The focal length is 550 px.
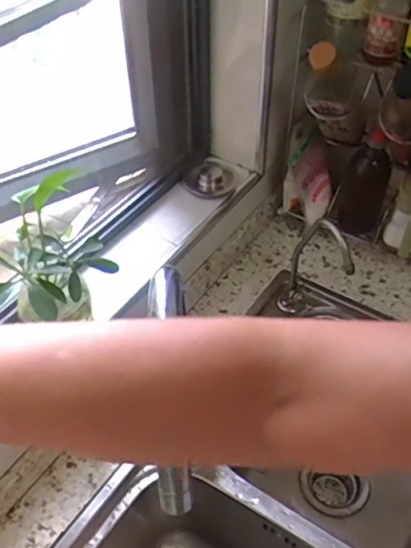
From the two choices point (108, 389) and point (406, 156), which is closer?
point (108, 389)

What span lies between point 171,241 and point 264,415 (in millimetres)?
556

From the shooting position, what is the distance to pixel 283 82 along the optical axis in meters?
0.79

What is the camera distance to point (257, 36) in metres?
0.75

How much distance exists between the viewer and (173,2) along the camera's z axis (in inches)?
29.33

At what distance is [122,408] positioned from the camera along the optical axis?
0.25 meters

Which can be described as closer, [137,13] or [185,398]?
[185,398]

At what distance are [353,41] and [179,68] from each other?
24.1cm

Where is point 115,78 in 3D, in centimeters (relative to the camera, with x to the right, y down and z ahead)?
(-13.1, -28.3, 84.0)

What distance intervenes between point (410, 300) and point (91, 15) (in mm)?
622

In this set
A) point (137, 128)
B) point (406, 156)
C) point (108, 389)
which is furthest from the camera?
point (137, 128)

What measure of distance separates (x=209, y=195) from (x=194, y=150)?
0.306 feet

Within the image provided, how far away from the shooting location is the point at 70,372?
24.9 centimetres

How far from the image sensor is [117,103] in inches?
34.15

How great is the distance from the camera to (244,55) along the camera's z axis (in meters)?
0.79

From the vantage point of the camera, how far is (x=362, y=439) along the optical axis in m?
0.24

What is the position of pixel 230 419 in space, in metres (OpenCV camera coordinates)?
(0.012, 0.068, 0.256)

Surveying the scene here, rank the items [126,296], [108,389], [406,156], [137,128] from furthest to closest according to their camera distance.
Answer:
[137,128] → [406,156] → [126,296] → [108,389]

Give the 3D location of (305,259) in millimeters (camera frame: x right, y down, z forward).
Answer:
(164, -23, 905)

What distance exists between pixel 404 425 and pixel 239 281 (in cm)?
65.7

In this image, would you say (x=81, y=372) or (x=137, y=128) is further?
(x=137, y=128)

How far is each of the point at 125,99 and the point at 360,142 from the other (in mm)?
368

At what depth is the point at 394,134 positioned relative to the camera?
2.400 feet
